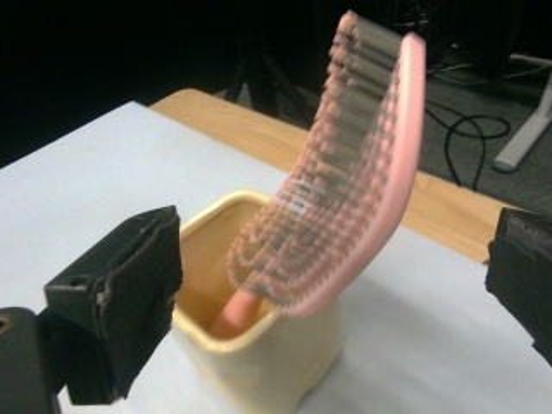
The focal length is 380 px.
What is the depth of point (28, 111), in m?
1.078
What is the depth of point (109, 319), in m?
0.063
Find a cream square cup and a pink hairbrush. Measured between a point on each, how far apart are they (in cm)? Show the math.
Cream square cup: pixel (259, 363), depth ≈ 16.5 cm
Pink hairbrush: pixel (363, 173), depth ≈ 11.0 cm
Offset in the image plane ≈ 8.6 cm
Depth offset = 16.5 - 11.0 = 5.5 cm
Straight-line distance = √(offset in the image plane² + depth offset²) = √(8.6² + 5.5²) = 10.2 cm
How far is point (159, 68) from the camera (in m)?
1.300
